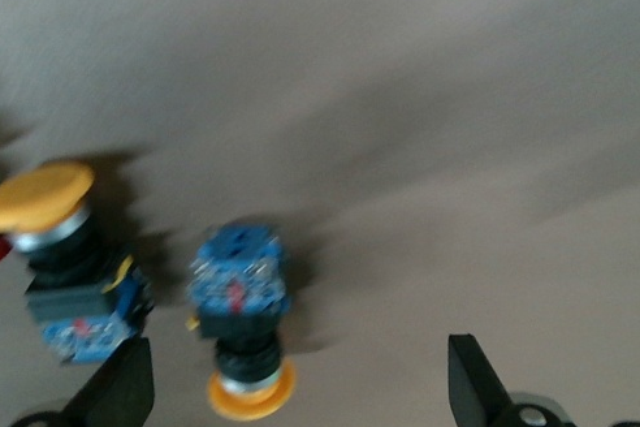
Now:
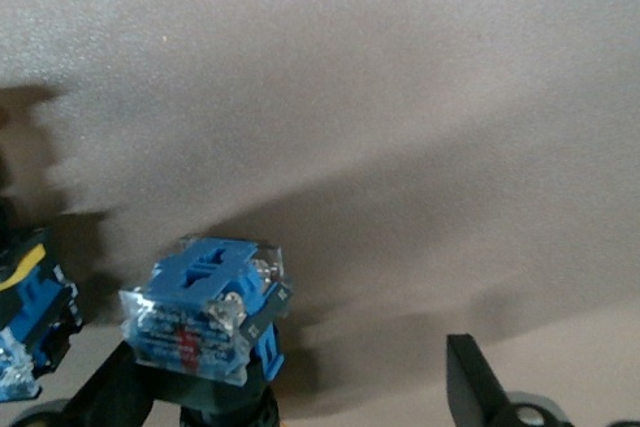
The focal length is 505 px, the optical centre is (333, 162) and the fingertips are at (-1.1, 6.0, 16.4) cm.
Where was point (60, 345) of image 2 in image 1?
[142, 321]
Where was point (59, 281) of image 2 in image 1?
[139, 278]
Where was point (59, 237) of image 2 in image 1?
[139, 248]
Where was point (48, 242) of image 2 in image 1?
[133, 252]
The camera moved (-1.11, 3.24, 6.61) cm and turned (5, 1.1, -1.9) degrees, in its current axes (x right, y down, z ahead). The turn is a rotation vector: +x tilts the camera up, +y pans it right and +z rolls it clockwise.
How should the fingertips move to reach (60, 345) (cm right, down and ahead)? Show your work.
In image 1: (142, 321)
Lens distortion: small
Without the rotation = (142, 321) rotated by (-5, -1.1, 1.9) degrees = (118, 365)
Disparity in x = 118 − 60 = 58 px
Pixels from centre = 118 − 333 = -215 px
Depth = (focal length × move right − pixels from centre × move ahead) / disparity = (505 × (-1.11) − (-215) × 6.61) / 58 = (-560.55 − (-1421.15)) / 58 = 860.6 / 58 = 14.8 cm
Right of the camera = (x − centre x) × depth / focal length = (60 − 333) × 14.8 / 505 = -8.0 cm
Down from the camera = (y − centre y) × depth / focal length = (345 − 162) × 14.8 / 505 = 5.4 cm
Offset = (right, down, depth) − fingertips = (-8.0, 5.4, 14.8) − (-1.1, 6.0, 16.4) = (-6.9, -0.6, -1.6) cm
Between the fingers? no
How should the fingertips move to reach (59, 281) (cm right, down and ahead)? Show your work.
In image 1: (139, 278)
Lens distortion: small
Without the rotation = (139, 278) rotated by (-5, -1.1, 1.9) degrees = (118, 320)
Disparity in x = 118 − 59 = 59 px
Pixels from centre = 118 − 333 = -215 px
Depth = (focal length × move right − pixels from centre × move ahead) / disparity = (505 × (-1.11) − (-215) × 6.61) / 59 = (-560.55 − (-1421.15)) / 59 = 860.6 / 59 = 14.6 cm
Right of the camera = (x − centre x) × depth / focal length = (59 − 333) × 14.6 / 505 = -7.9 cm
Down from the camera = (y − centre y) × depth / focal length = (281 − 162) × 14.6 / 505 = 3.4 cm
Offset = (right, down, depth) − fingertips = (-7.9, 3.4, 14.6) − (-1.1, 6.0, 16.4) = (-6.8, -2.6, -1.8) cm
Between the fingers? no
